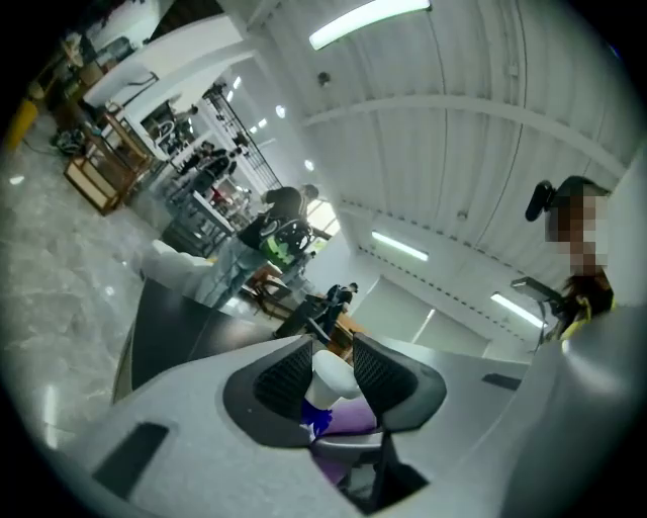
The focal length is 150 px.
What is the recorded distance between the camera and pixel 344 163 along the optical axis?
2492mm

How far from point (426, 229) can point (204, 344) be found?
296.0 centimetres

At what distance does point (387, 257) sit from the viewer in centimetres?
418.9

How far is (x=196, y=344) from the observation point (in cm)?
18.4

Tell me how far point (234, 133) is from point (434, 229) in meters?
8.00

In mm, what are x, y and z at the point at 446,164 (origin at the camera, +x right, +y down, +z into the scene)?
(1347, -1114, 1338)

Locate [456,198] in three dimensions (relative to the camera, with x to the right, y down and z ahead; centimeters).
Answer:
(163.4, -80.0, 156.1)

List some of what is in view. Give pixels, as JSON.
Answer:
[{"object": "purple cloth", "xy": [352, 416]}, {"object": "bottle", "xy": [334, 376]}]

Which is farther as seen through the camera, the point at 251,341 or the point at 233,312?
the point at 233,312

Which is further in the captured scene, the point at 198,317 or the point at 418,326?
the point at 418,326

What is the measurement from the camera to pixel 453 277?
2688mm

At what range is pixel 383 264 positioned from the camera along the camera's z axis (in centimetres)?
452.4

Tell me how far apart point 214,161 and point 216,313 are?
2990 millimetres

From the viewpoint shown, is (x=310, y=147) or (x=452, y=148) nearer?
(x=452, y=148)

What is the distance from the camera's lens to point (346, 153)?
2261 mm

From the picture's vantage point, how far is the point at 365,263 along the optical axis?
4765 mm

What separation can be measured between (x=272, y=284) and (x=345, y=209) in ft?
7.38

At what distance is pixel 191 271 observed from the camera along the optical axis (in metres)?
0.89
